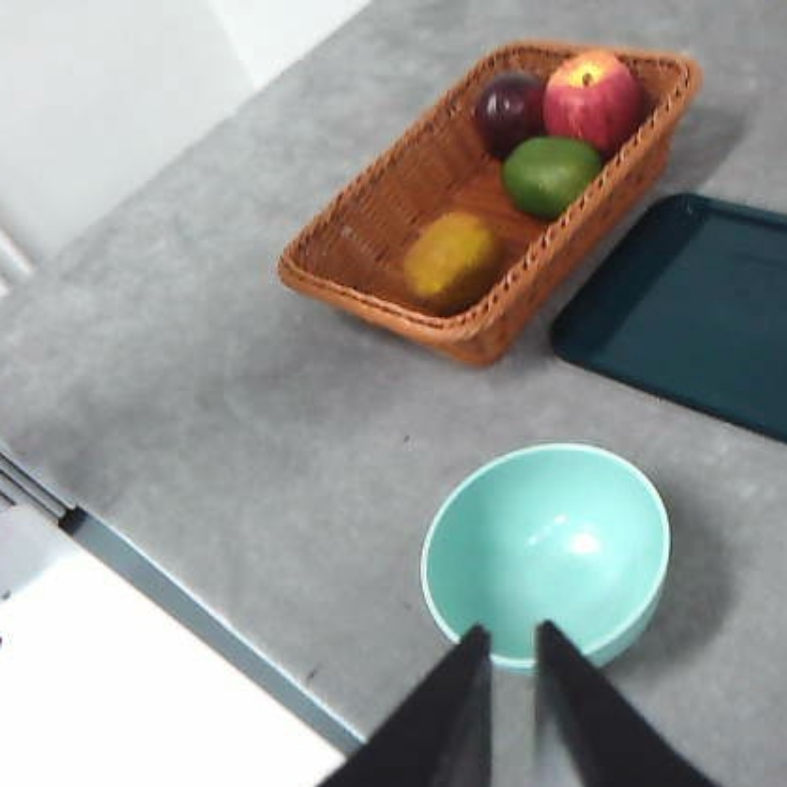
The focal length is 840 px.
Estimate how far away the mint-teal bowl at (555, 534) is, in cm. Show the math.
Actual size: about 12.1 cm
Edges: (423, 556), (667, 556)
Apparent size = 667 - 423 = 244 px
Depth = focal length * actual size / apparent size = 840 * 12.1 / 244 = 41.7 cm
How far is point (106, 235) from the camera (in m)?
0.81
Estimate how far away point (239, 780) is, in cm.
43.2
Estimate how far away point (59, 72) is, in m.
1.34
